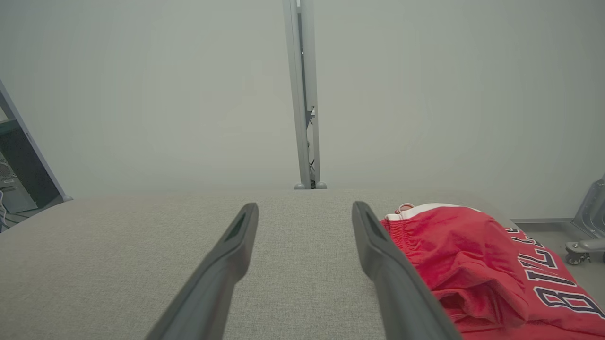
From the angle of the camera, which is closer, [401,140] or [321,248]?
[321,248]

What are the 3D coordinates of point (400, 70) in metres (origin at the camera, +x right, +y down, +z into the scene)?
(0.287, -0.336, 0.662)

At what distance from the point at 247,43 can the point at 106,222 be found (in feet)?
1.892

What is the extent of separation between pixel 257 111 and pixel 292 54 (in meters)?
0.199

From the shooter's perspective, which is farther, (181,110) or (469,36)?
(181,110)

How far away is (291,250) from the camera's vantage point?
34.5 centimetres

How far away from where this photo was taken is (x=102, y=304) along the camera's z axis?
0.947 feet

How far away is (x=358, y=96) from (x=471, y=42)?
327 millimetres

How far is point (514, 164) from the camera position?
74.5cm

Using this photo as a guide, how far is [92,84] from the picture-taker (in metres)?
0.744

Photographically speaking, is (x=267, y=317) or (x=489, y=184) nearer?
(x=267, y=317)

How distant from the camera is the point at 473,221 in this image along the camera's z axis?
0.861 feet

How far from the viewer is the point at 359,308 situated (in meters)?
0.259

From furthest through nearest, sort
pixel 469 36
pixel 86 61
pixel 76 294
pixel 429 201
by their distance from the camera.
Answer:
pixel 86 61 → pixel 469 36 → pixel 429 201 → pixel 76 294

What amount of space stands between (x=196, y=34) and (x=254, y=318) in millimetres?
754

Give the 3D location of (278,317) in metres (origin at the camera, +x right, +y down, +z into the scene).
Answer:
(-0.024, 0.144, 0.257)

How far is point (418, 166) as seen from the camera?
2.572 ft

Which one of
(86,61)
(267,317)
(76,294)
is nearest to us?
(267,317)

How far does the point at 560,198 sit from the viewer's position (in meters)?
0.780

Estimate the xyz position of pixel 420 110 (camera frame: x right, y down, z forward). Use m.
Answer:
(0.366, -0.236, 0.704)

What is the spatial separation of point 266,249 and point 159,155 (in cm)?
70.2

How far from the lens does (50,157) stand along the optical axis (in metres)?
0.874

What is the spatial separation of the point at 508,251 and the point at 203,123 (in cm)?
81.8
